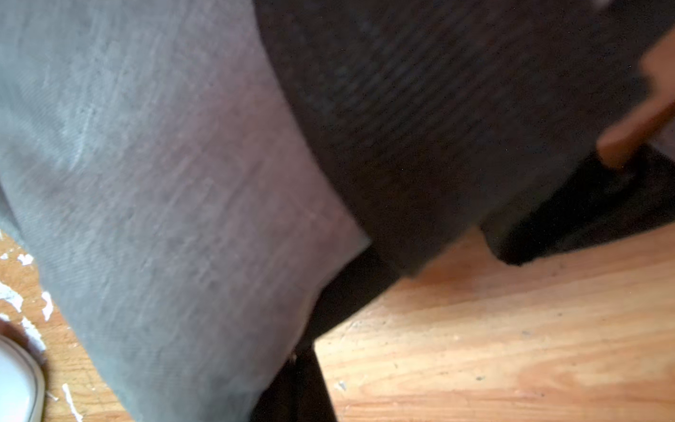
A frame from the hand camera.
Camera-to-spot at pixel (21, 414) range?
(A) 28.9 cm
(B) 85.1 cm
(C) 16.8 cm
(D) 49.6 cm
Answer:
C
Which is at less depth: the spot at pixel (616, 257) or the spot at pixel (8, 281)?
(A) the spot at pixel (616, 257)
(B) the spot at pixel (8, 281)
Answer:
A
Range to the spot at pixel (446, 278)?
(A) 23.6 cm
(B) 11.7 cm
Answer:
B
